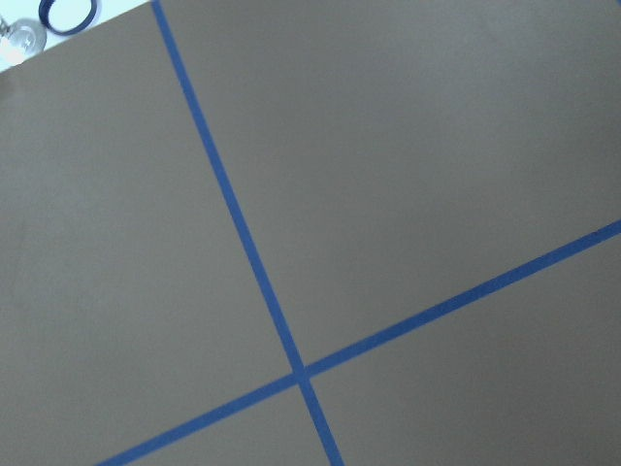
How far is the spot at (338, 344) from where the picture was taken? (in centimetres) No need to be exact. Depth: 38 centimetres.
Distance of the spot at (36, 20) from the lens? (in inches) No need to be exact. Approximately 24 inches.
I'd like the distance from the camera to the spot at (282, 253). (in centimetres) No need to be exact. 40 centimetres or so.
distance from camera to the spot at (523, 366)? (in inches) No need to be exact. Looks like 14 inches.
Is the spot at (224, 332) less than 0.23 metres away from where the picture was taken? No.
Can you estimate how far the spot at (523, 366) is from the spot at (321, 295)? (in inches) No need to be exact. I get 7 inches.
